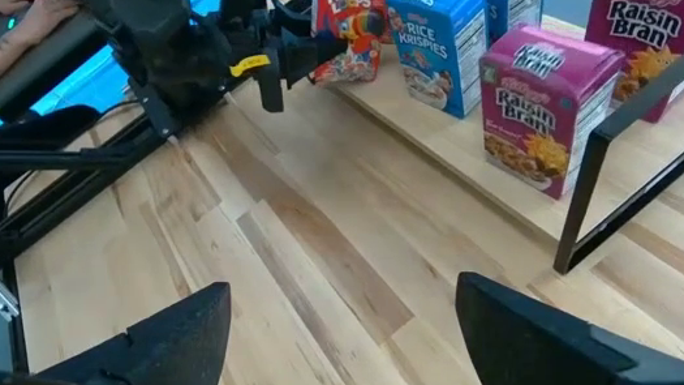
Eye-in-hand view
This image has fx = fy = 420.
Which way in the onboard image, up or down, gets the tool pointing at the blue box at (434, 9)? Answer: up
Determine whether the red cereal box at (348, 3) is positioned to the right of the gripper in the frame. True or false? Answer: true
The gripper should point straight at the Raisin Bran box at (547, 73). How far must it move in each in-plane direction in metres? Answer: 0.144 right and 0.048 up
L/R offset to the blue box at (434, 9) from the tips in metres? Answer: 0.092 right
Give the along-axis distance from the fingertip plane to the blue box at (434, 9). Use metres. Number only. Answer: 0.266
how far till the fingertips are even with the Raisin Bran box at (547, 73)
Use metres. Number only. Answer: 0.182
